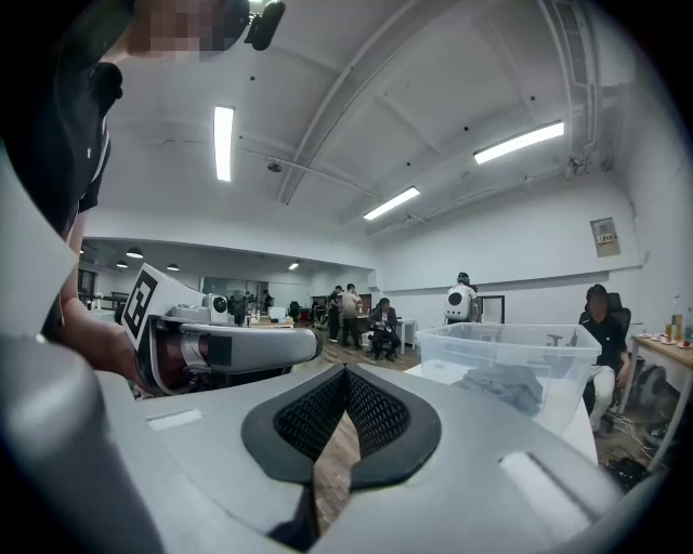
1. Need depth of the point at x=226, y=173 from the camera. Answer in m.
1.636
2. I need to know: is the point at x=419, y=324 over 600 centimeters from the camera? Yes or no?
No
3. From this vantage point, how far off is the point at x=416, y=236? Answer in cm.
373.4
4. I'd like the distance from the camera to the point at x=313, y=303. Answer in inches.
215.7
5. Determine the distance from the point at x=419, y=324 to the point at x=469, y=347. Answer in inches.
142.2
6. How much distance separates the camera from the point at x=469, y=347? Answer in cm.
41.0
